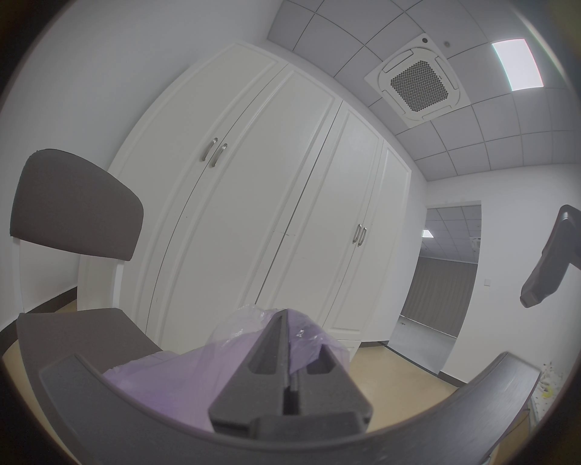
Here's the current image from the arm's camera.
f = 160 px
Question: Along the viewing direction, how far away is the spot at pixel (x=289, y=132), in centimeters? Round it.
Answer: 64 cm.

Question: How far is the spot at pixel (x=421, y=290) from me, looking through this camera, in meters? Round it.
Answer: 4.77 m.

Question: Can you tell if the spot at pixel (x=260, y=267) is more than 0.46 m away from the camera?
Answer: Yes.

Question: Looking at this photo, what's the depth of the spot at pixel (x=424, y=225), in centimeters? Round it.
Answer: 212 cm.

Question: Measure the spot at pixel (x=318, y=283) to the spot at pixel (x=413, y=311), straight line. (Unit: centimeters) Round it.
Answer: 674 cm.

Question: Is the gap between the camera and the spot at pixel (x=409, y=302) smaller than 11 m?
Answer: Yes.

